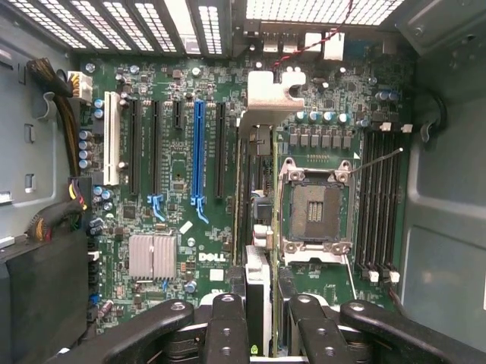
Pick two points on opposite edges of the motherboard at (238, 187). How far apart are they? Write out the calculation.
Physical size ≈ 30.6 cm
Edge pixels: (93, 194), (406, 180)
Size in pixels = √((406 - 93)² + (194 - 180)²) = 313 px
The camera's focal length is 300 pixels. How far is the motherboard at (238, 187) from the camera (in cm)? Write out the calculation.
Distance = focal length × physical size / size in pixels = 300 × 30.6 / 313 = 29.3 cm
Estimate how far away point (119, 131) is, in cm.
28.5
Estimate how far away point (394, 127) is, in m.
0.277
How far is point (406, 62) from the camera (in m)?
0.289
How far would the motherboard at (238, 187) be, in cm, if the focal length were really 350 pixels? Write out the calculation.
Distance = focal length × physical size / size in pixels = 350 × 30.6 / 313 = 34.2 cm
